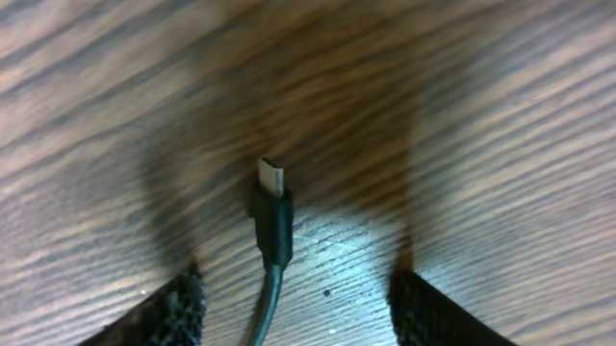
I want to know how far the surface at column 398, row 217 is from the camera. Report lengths in centimetres.
=> 8.5
Where along the depth axis is the surface at column 341, row 46, counting from the camera in centimetres?
=> 6.6
Now find how far the surface at column 398, row 217 is from the surface at column 595, row 43. Report lengths in centimetres.
=> 5.6
Give the depth of the surface at column 333, row 183 relative to the camera. Report lengths in centimetres.
=> 8.0
What's the depth of the surface at column 243, row 130 in this frame in centimetres?
=> 7.5
